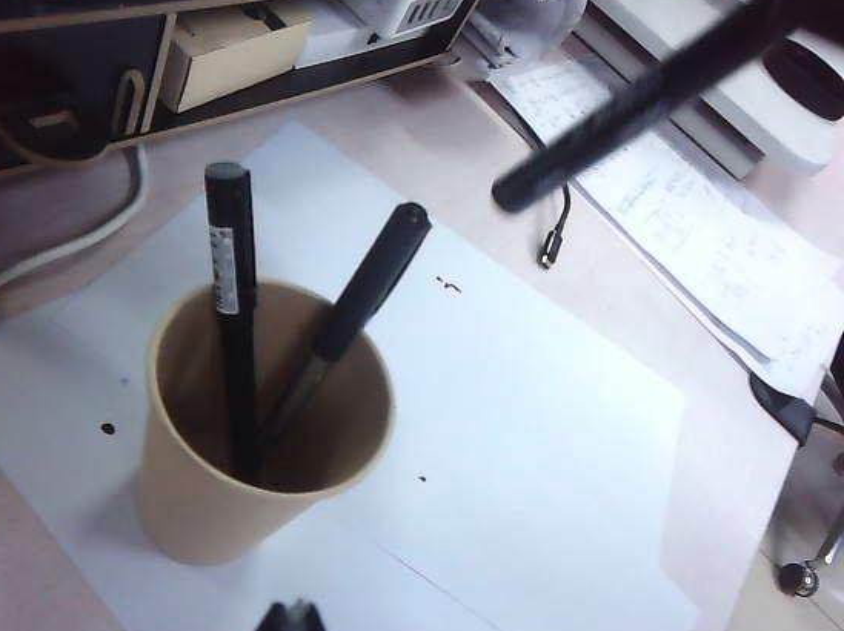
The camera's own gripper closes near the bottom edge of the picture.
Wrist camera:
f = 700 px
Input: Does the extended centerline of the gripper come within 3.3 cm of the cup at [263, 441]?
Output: no
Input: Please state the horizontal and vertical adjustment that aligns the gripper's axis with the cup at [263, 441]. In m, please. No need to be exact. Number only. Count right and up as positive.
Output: (-0.03, -0.07)
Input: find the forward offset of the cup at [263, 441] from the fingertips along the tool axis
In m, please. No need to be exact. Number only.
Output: 0.14
